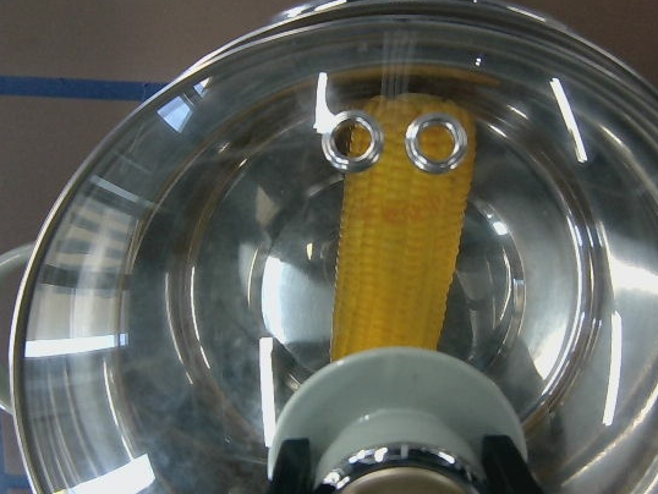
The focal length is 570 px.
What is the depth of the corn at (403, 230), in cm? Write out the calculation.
Actual span ≈ 4.9 cm
Edge pixels: (342, 222), (461, 238)
Span in the image = √((461 - 342)² + (238 - 222)²) = 120 px
Distance from the camera = focal length × actual span / span in the image = 570 × 4.9 / 120 = 23.3 cm
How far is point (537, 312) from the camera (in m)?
0.27
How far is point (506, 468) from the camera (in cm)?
13.6
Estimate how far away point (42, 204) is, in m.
0.31
